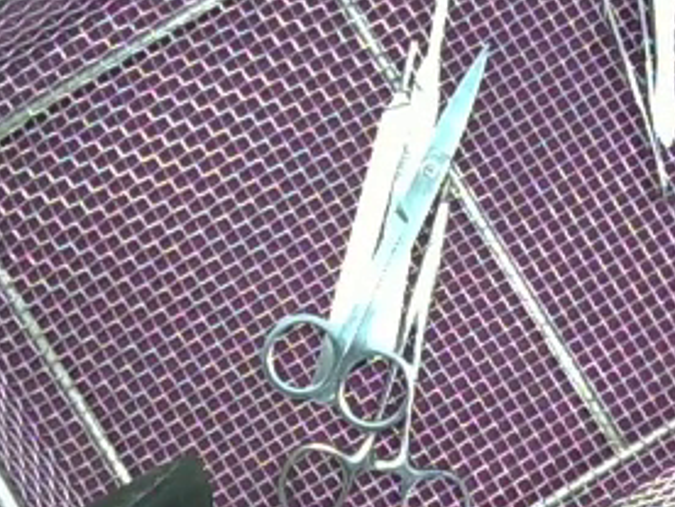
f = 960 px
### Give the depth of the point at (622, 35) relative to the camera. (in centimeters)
33.5 centimeters

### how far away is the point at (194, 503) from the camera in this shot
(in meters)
0.145 meters

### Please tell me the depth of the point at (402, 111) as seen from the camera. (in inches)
13.2 inches

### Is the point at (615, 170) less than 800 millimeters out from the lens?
yes

